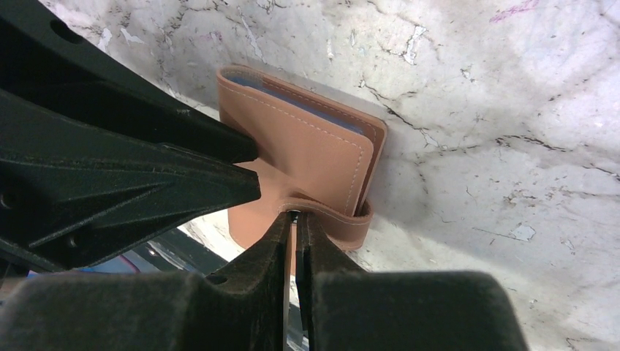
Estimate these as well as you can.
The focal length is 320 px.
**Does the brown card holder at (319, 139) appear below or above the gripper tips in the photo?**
above

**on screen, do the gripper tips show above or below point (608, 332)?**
above

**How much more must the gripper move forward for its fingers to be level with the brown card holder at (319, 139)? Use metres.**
0.008

